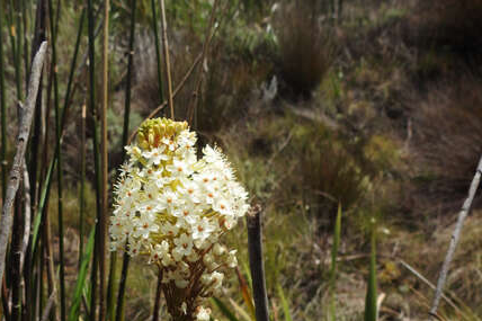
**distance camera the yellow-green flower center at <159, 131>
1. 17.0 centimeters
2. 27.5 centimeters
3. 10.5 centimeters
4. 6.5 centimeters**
2

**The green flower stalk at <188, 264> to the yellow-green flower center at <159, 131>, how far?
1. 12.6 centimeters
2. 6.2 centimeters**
2

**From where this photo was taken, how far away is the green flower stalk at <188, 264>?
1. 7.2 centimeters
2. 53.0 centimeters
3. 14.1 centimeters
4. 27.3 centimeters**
4

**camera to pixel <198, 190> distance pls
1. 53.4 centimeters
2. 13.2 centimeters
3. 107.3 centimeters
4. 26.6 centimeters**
4

